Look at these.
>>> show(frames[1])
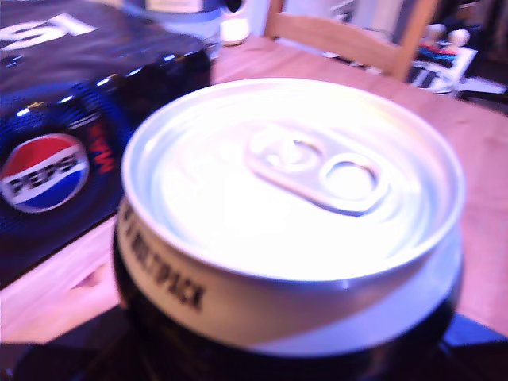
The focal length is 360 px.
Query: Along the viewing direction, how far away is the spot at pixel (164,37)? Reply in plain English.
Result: The spot at pixel (164,37) sits about 34.8 cm away.
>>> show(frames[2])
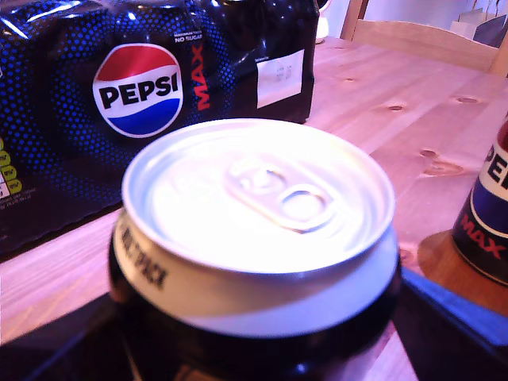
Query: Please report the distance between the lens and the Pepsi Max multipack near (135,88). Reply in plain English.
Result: The Pepsi Max multipack near (135,88) sits about 21.5 cm away.
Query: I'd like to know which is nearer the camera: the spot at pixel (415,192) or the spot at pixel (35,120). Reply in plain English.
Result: Going with the spot at pixel (35,120).
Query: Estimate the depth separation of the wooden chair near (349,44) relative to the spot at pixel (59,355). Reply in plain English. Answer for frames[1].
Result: By about 64.6 cm.
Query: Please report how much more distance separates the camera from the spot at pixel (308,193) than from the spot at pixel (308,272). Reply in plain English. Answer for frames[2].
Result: Estimated 2.1 cm.
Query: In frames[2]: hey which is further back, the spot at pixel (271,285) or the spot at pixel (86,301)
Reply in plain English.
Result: It would be the spot at pixel (86,301).
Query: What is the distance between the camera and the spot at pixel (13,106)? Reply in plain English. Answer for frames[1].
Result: Close to 23.6 cm.
